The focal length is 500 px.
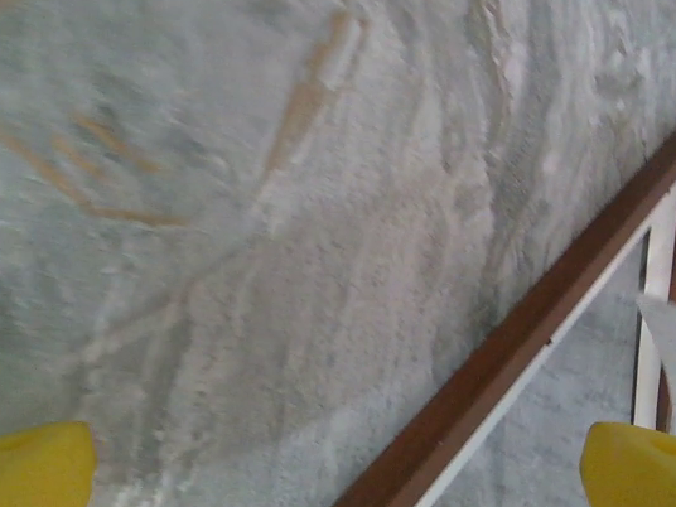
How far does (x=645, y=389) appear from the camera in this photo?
1.404 ft

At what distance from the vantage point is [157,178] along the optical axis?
10.1 centimetres

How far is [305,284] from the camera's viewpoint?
13.5 centimetres

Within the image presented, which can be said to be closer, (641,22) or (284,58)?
(284,58)

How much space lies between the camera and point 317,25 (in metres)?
0.121

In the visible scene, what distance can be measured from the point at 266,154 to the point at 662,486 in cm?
9.8

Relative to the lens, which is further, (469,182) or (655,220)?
(655,220)

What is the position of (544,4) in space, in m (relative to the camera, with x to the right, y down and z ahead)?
(0.078, -0.094, 0.189)

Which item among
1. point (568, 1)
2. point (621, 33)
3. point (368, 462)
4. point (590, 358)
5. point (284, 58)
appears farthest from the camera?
point (590, 358)

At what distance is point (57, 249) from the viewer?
91mm

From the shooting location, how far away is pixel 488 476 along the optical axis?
247 millimetres

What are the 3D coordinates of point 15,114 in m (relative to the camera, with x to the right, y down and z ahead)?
(-0.055, -0.024, 0.082)

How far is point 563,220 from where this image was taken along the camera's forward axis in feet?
0.791

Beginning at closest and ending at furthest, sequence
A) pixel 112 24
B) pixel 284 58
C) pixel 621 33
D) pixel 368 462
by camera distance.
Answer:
pixel 112 24 → pixel 284 58 → pixel 368 462 → pixel 621 33

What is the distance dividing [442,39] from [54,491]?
150 mm

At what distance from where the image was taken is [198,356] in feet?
0.383

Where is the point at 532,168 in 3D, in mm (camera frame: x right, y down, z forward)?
(82, -36, 209)

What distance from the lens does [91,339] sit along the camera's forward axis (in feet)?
0.324

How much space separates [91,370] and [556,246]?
0.214 metres

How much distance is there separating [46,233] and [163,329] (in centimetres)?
3.2

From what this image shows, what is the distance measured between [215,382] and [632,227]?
0.243 m

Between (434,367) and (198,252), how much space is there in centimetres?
11.3

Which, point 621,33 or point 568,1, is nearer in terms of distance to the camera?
point 568,1
